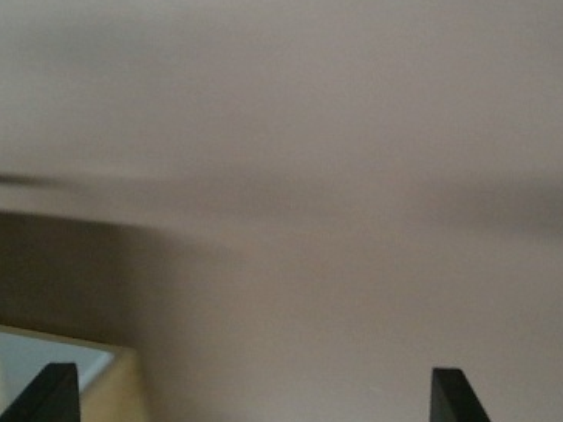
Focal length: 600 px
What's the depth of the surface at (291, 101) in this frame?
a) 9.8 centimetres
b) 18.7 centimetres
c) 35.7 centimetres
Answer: c
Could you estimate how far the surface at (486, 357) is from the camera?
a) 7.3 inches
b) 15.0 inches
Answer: b
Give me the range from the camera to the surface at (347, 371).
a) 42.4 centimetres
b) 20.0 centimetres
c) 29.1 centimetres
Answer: a
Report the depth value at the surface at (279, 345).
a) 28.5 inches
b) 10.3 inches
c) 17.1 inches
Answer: c
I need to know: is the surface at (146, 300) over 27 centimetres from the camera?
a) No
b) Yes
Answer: b
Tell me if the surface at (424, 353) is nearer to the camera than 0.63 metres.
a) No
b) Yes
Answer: b
